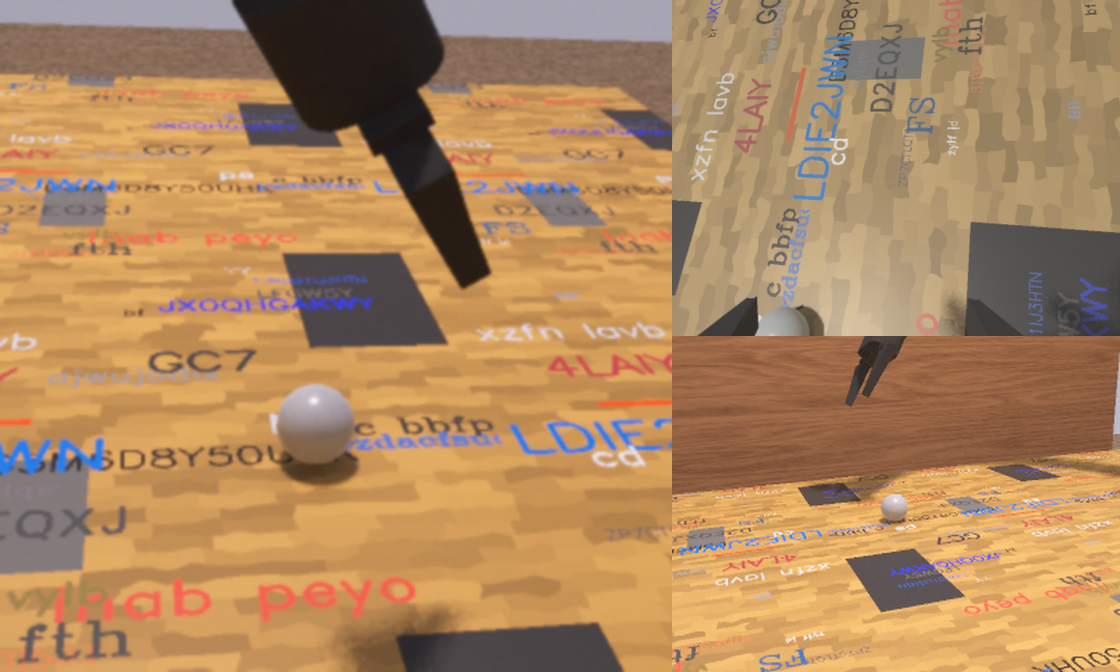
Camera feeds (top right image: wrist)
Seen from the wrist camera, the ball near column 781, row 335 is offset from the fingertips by 2.0 in left.
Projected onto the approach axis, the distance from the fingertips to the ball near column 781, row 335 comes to 4.2 in.
